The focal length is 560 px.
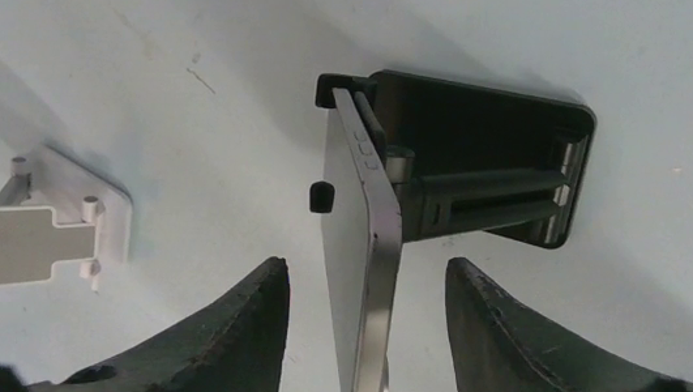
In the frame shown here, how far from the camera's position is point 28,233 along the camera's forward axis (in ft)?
1.254

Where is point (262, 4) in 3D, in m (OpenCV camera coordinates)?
(-0.047, -0.107, 0.317)

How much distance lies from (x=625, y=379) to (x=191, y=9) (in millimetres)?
332

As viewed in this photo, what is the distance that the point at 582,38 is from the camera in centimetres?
24.2

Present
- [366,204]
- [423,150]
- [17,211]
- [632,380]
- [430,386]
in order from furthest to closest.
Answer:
1. [17,211]
2. [430,386]
3. [423,150]
4. [366,204]
5. [632,380]

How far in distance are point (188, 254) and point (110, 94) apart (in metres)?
0.124

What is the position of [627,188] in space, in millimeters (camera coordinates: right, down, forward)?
(128, -3, 251)

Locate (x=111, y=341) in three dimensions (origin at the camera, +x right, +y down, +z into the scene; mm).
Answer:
(-202, 125, 488)

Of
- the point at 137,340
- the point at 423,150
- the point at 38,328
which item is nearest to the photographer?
the point at 423,150

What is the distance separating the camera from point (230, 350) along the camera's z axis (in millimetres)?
87

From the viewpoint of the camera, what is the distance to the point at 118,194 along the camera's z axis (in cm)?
41.5

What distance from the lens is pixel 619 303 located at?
0.268 meters

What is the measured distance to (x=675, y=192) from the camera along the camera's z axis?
0.242 m

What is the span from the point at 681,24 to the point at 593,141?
59 millimetres

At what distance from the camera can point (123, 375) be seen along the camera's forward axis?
0.240ft

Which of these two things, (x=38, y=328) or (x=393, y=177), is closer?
(x=393, y=177)

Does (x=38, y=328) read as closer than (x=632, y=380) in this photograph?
No

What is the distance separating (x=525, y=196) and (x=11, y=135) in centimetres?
42.5

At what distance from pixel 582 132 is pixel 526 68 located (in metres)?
0.039

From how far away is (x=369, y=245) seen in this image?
13.1 centimetres

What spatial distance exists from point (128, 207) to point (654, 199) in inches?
13.44

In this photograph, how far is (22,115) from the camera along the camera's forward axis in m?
0.454

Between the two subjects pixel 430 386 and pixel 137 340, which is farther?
pixel 137 340
